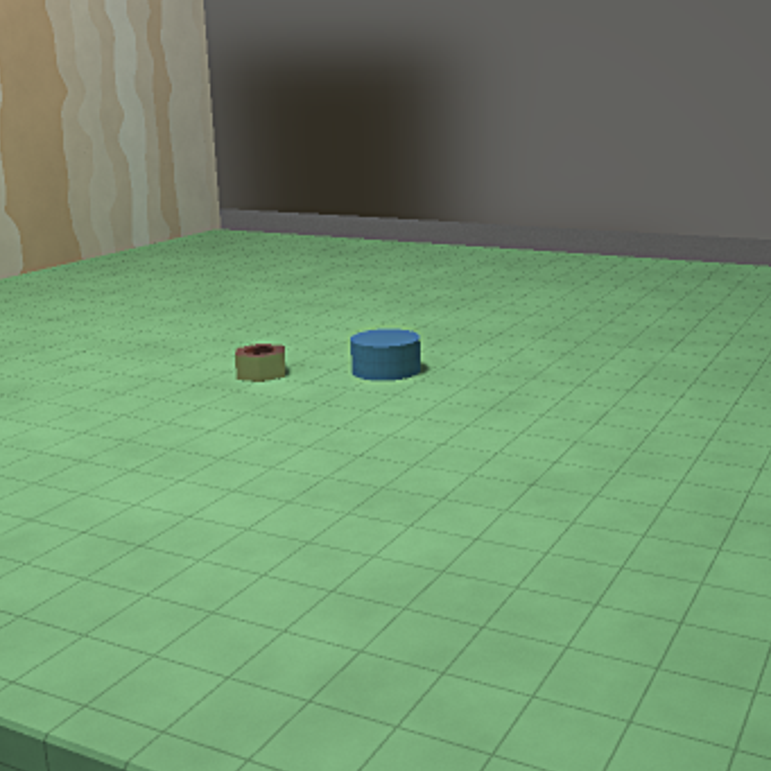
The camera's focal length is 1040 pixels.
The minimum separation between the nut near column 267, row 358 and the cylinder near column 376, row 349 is 5.3 centimeters.
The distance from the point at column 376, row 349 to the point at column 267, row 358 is 8.7 centimeters.
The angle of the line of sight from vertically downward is 73 deg.
